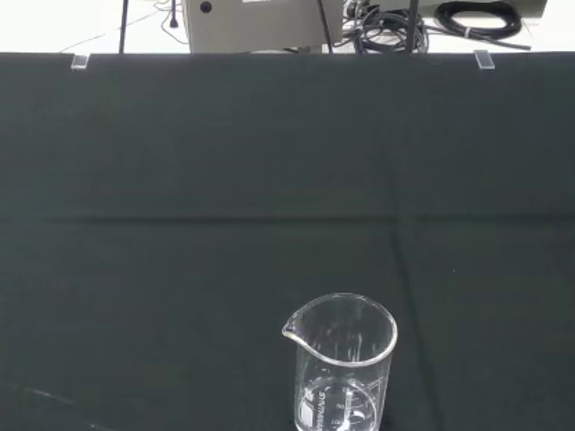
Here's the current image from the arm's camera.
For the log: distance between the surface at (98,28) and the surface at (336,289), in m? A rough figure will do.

Roughly 2.15 m in a straight line.

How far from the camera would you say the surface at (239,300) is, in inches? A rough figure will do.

Approximately 28 in.

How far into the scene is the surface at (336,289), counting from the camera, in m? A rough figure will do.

Somewhere near 0.73 m.

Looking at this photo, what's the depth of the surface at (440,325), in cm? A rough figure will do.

70 cm, roughly.

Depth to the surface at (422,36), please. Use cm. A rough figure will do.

It's roughly 253 cm from the lens.

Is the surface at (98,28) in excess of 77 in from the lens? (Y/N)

Y.

